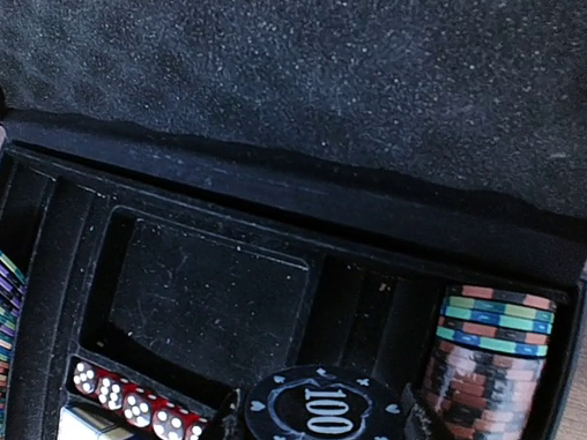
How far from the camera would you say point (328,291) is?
14.2 cm.

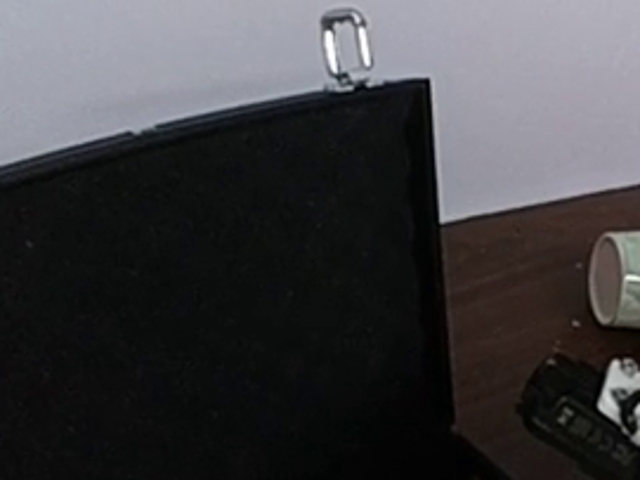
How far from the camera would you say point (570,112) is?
72.9 cm.

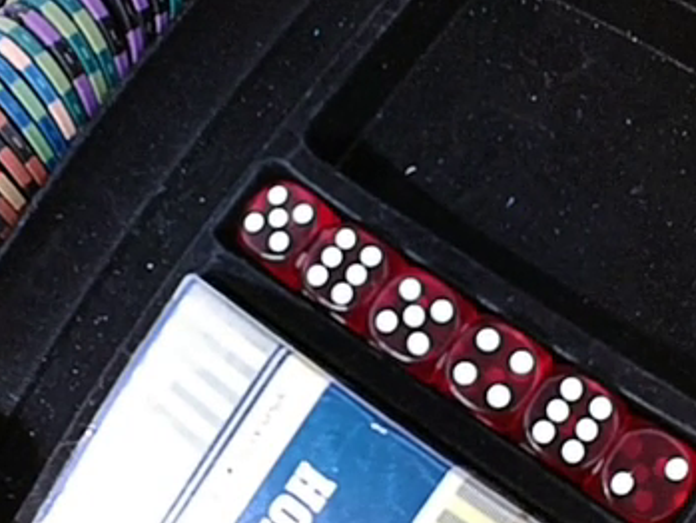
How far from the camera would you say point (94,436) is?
11.7 cm.

